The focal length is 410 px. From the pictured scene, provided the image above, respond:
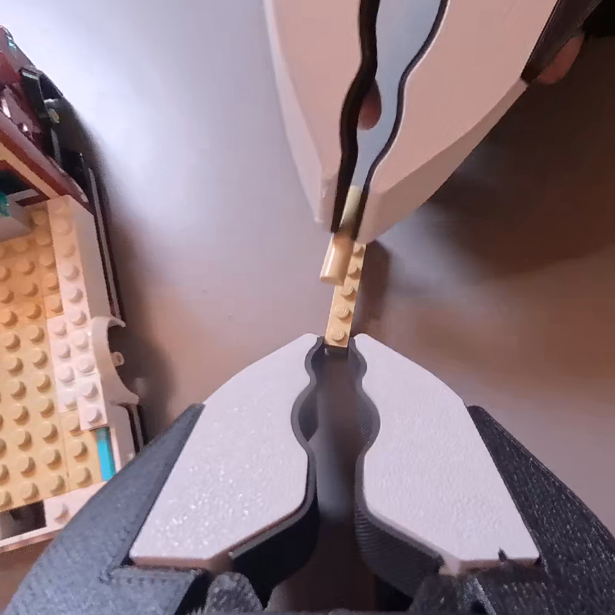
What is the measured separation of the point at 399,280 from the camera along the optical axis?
0.15 metres

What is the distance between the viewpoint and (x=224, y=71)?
193 millimetres

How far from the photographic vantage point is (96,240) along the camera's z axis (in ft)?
0.52

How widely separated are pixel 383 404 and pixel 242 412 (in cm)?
3.3

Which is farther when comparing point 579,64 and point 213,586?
point 579,64

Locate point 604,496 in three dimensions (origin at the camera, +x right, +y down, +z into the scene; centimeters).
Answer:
(9.7, 6.2, 11.9)

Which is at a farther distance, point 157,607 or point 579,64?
point 579,64

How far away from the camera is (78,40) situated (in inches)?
8.13

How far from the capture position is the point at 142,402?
0.15m

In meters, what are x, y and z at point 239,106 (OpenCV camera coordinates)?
(-0.027, -0.081, 0.187)

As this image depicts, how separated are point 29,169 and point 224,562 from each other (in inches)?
5.28

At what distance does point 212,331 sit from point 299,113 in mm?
79

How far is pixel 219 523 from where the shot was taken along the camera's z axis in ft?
0.21

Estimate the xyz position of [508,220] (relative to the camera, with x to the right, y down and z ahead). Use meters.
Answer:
(0.077, -0.032, 0.156)

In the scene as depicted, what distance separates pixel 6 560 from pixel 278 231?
0.15 m

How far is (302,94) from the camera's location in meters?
0.11

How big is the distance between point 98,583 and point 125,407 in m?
0.09

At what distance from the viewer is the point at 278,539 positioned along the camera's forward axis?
6.3cm

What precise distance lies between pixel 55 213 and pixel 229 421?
10.5cm

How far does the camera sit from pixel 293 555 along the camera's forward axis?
0.07 m
